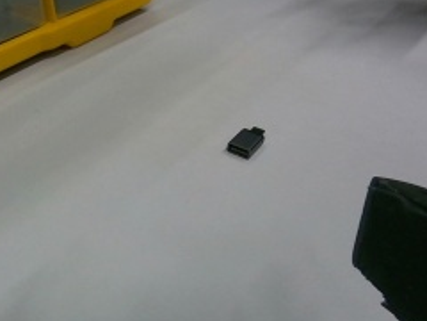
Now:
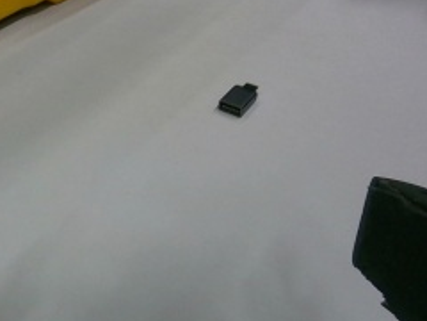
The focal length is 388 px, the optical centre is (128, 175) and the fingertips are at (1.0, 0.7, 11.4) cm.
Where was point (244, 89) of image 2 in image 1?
[252, 133]
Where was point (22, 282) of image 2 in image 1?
[24, 308]
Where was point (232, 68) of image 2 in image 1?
[239, 113]
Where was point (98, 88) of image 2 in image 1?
[112, 128]
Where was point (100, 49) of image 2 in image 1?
[114, 91]
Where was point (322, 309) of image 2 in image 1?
out of view
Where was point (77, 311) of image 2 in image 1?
out of view
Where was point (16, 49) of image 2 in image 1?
[35, 89]
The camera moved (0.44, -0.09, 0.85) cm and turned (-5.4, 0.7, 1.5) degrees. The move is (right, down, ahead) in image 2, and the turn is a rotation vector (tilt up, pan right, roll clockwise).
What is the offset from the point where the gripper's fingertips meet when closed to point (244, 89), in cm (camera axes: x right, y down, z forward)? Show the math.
Match in image 1: (252, 133)
Lens distortion: small
Without the rotation = (252, 133) rotated by (5.4, -0.7, -1.5) degrees = (247, 93)
Parallax in y = 93 - 89 = 4 px, too small to triangulate
Estimated depth ≈ 21.9 cm
Right of the camera = (x - centre x) * depth / focal length = (244 - 128) * 21.9 / 388 = 6.5 cm
Down from the camera = (y - centre y) * depth / focal length = (89 - 175) * 21.9 / 388 = -4.9 cm
Offset = (right, down, depth) - fingertips = (6.5, -4.9, 21.9) - (1.0, 0.7, 11.4) = (5.5, -5.6, 10.5) cm
Between the fingers? no
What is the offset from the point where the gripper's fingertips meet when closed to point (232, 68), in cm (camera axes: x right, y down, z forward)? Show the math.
Match in image 1: (239, 113)
Lens distortion: small
Without the rotation = (239, 113) rotated by (5.4, -0.7, -1.5) degrees = (234, 72)
Parallax in y = 72 - 68 = 4 px, too small to triangulate
Estimated depth ≈ 24.6 cm
Right of the camera = (x - centre x) * depth / focal length = (232 - 128) * 24.6 / 388 = 6.6 cm
Down from the camera = (y - centre y) * depth / focal length = (68 - 175) * 24.6 / 388 = -6.8 cm
Offset = (right, down, depth) - fingertips = (6.6, -6.8, 24.6) - (1.0, 0.7, 11.4) = (5.6, -7.5, 13.2) cm
Between the fingers? no
